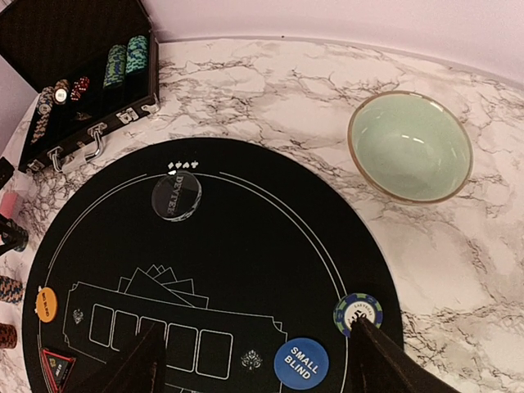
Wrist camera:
(1) Which way, up or down in the wrist camera picture, should the jaws move so they point straight at the pale green bowl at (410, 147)?
1: up 2: down
Solution: 1: up
(2) hmm, the pale green bowl... left of my hand or right?
1: left 2: right
Solution: 2: right
(3) The pale green bowl: how far in front of the fingers, along the direction the hand points?
1: 2 inches 2: 3 inches 3: 5 inches 4: 7 inches
Solution: 4: 7 inches
